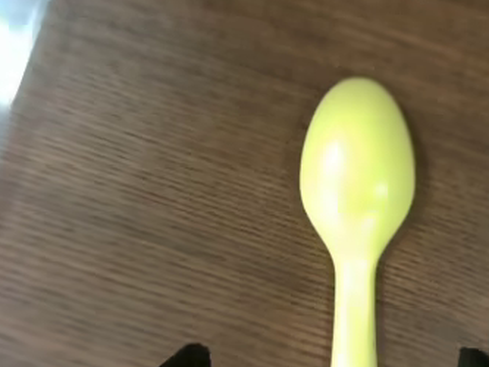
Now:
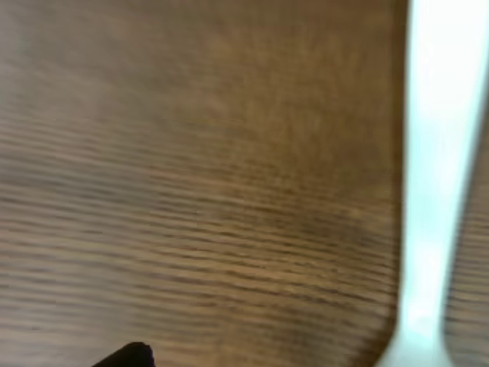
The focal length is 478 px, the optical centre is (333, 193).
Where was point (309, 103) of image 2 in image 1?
[436, 221]
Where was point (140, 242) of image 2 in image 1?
[278, 315]
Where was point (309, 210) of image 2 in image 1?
[422, 309]
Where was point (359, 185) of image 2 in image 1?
[468, 294]
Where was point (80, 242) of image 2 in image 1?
[230, 307]
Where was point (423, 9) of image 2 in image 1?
out of view
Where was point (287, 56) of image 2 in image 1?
[424, 182]
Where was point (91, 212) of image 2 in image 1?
[244, 284]
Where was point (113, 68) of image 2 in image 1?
[285, 173]
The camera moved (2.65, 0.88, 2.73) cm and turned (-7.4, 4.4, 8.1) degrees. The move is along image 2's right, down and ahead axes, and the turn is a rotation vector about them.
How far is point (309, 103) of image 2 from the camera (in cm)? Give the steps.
Same point in image 1: (436, 221)
Lens distortion: small
Without the rotation = (436, 221) rotated by (7.4, -4.4, -8.1) degrees = (397, 147)
Disparity in x = 397 - 309 = 88 px
Pixels from centre = 397 - 333 = 64 px
Depth = (focal length × move right - pixels from centre × move ahead) / disparity = (478 × 2.65 - 64 × 2.73) / 88 = (1266.7 - 174.72) / 88 = 1091.98 / 88 = 12.4 cm
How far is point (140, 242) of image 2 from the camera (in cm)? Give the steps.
Same point in image 1: (278, 315)
Lens distortion: small
Without the rotation = (278, 315) rotated by (7.4, -4.4, -8.1) degrees = (256, 261)
Disparity in x = 256 - 140 = 116 px
Pixels from centre = 256 - 333 = -77 px
Depth = (focal length × move right - pixels from centre × move ahead) / disparity = (478 × 2.65 - (-77) × 2.73) / 116 = (1266.7 - (-210.21)) / 116 = 1476.91 / 116 = 12.7 cm
